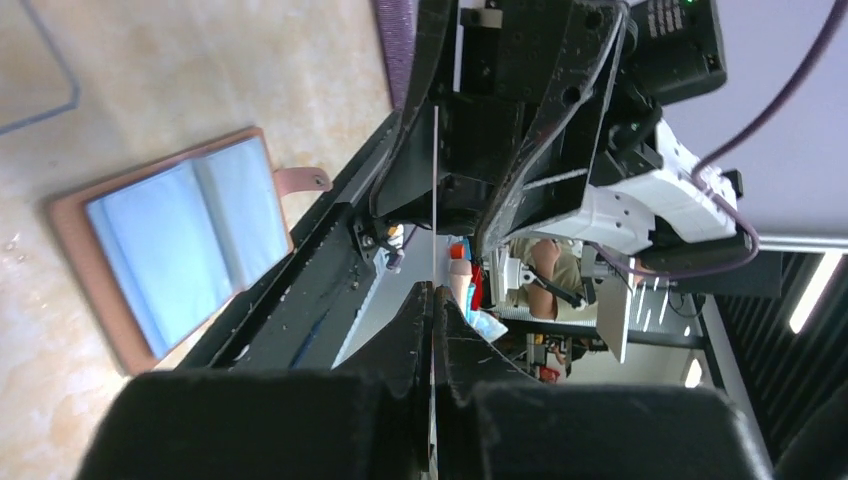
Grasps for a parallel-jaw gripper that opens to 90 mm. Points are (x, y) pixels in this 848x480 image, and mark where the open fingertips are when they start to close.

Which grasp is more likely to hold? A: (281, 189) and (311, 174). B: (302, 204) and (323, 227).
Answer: A

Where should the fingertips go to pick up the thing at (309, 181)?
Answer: [[282, 163], [306, 194]]

